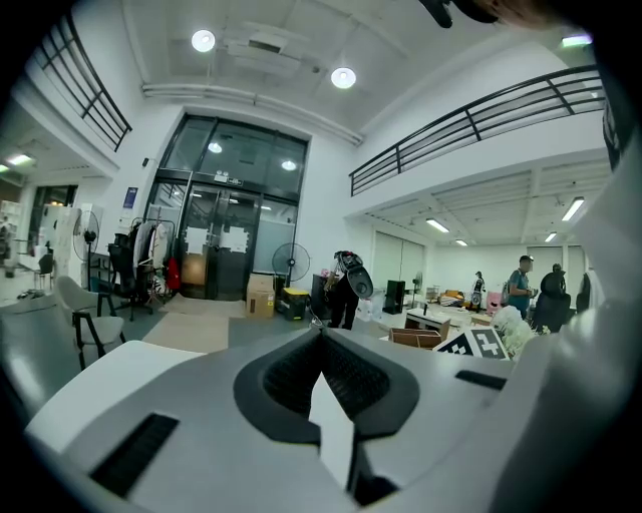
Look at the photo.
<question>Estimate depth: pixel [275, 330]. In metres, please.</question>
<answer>2.23 m</answer>
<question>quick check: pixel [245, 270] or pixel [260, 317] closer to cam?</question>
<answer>Pixel [260, 317]</answer>
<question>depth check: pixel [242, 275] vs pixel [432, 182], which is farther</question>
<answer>Pixel [242, 275]</answer>
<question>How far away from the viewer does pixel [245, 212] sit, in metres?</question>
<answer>3.35 m</answer>
